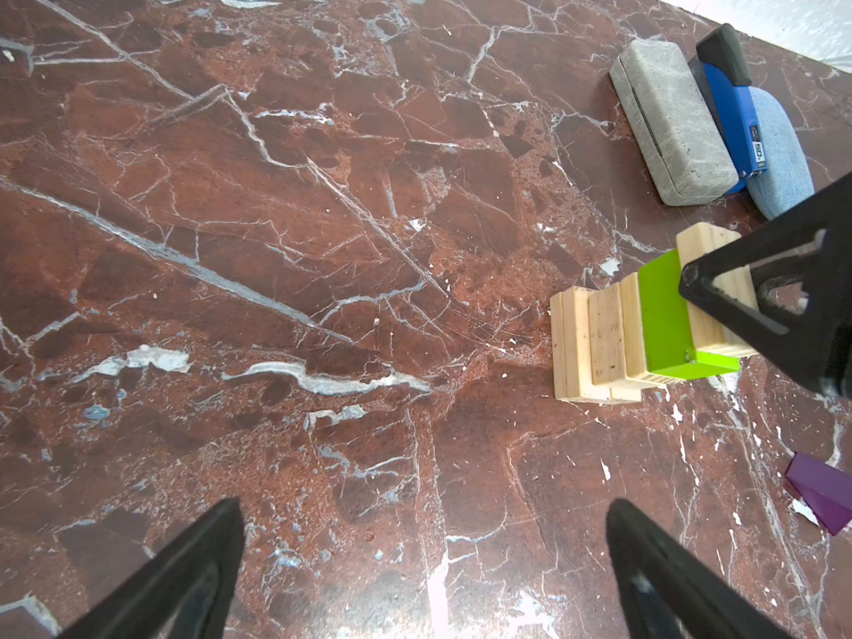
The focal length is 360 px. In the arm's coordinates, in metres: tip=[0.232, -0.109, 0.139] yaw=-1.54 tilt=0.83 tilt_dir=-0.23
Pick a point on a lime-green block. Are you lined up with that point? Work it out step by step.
Lime-green block: pixel (666, 321)
Spot straight below the gripper: (365, 484)
Gap right in the picture ≈ 0.146 m
Gap up in the picture ≈ 0.079 m
Picture right, in the arm's axes = (cos(yaw), sin(yaw)) = (cos(-1.54), sin(-1.54)) = (0.031, -1.000)
Picture up, in the arm's axes = (-sin(yaw), cos(yaw)) = (1.000, 0.031)
Move = gap right · picture right + gap up · picture up = 0.146 · (0.031, -1.000) + 0.079 · (1.000, 0.031) = (0.084, -0.144) m
Goal = tip + move = (0.232, -0.109) + (0.084, -0.144) = (0.316, -0.253) m
Length of the move = √(0.084² + (-0.144)²) = 0.167 m
Lined up (within 0.02 m)? 0.167 ≥ 0.02, so no
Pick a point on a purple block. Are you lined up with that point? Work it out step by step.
Purple block: pixel (826, 498)
Spot straight below the gripper: (365, 484)
Gap right in the picture ≈ 0.362 m
Gap up in the picture ≈ -0.019 m
Picture right, in the arm's axes = (cos(yaw), sin(yaw)) = (cos(-1.54), sin(-1.54)) = (0.031, -1.000)
Picture up, in the arm's axes = (-sin(yaw), cos(yaw)) = (1.000, 0.031)
Move = gap right · picture right + gap up · picture up = 0.362 · (0.031, -1.000) + (-0.019) · (1.000, 0.031) = (-0.008, -0.363) m
Goal = tip + move = (0.232, -0.109) + (-0.008, -0.363) = (0.224, -0.472) m
Length of the move = √((-0.008)² + (-0.363)²) = 0.363 m
Lined up (within 0.02 m)? 0.363 ≥ 0.02, so no
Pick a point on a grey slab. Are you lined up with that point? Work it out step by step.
Grey slab: pixel (671, 121)
Spot straight below the gripper: (365, 484)
Gap right in the picture ≈ 0.266 m
Gap up in the picture ≈ 0.288 m
Picture right, in the arm's axes = (cos(yaw), sin(yaw)) = (cos(-1.54), sin(-1.54)) = (0.031, -1.000)
Picture up, in the arm's axes = (-sin(yaw), cos(yaw)) = (1.000, 0.031)
Move = gap right · picture right + gap up · picture up = 0.266 · (0.031, -1.000) + 0.288 · (1.000, 0.031) = (0.296, -0.257) m
Goal = tip + move = (0.232, -0.109) + (0.296, -0.257) = (0.528, -0.366) m
Length of the move = √(0.296² + (-0.257)²) = 0.392 m
Lined up (within 0.02 m)? 0.392 ≥ 0.02, so no
